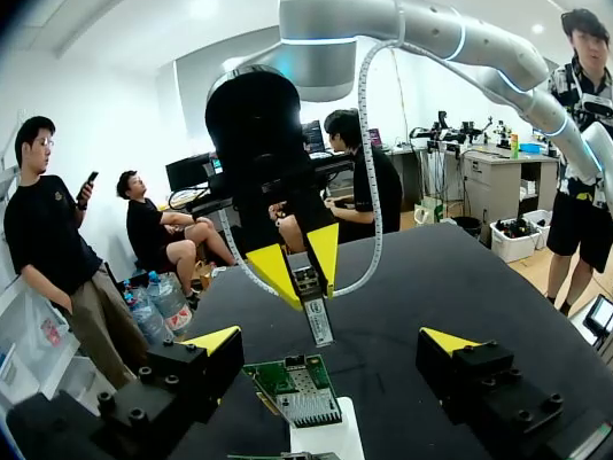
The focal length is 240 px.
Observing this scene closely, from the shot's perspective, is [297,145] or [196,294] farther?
[196,294]

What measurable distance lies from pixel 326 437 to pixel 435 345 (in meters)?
0.227

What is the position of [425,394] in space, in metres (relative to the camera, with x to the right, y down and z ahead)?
(0.142, 0.202, 0.220)

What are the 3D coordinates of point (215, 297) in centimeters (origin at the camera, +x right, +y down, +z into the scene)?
(-22.1, 15.9, 53.5)

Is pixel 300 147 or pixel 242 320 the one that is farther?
pixel 242 320

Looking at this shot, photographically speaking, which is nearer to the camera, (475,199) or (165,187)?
(475,199)

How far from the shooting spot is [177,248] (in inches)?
61.72

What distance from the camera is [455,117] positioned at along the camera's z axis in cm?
231.6

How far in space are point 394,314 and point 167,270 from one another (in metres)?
1.734

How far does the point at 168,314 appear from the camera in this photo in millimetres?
1448

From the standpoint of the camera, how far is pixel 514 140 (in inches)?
50.76

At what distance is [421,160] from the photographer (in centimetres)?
234.7

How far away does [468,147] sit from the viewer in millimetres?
1700

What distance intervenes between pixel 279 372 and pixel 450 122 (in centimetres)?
311.1

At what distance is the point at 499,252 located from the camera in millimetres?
1397

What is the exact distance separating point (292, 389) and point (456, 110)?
3221 mm

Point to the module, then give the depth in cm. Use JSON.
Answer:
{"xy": [317, 321], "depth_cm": 14.0}

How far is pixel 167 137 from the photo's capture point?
2556 millimetres
